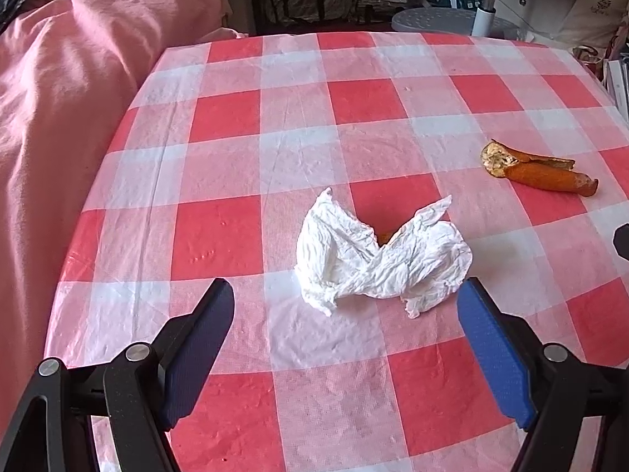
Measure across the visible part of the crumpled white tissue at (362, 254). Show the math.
True size ≈ 8.9 cm
Edge pixels: (296, 250), (471, 261)
Size in the image = √((471 - 296)² + (261 - 250)²) = 175 px
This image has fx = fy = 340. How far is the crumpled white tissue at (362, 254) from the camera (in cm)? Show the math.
Distance = focal length × true size / size in the image = 340 × 8.9 / 175 = 17.3 cm
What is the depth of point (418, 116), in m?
0.26
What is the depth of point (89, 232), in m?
0.18
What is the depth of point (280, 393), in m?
0.14
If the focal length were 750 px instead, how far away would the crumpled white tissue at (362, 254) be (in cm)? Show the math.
Distance = focal length × true size / size in the image = 750 × 8.9 / 175 = 38.1 cm
